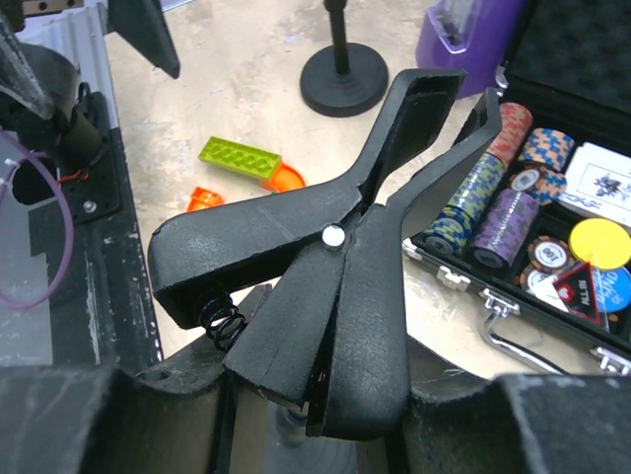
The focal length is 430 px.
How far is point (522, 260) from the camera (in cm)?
39.8
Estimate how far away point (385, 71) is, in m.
0.516
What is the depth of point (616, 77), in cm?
40.0
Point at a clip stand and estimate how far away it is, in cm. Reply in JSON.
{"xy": [344, 78], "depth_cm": 51.7}
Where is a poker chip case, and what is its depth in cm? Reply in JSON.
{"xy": [611, 68], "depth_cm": 39.8}
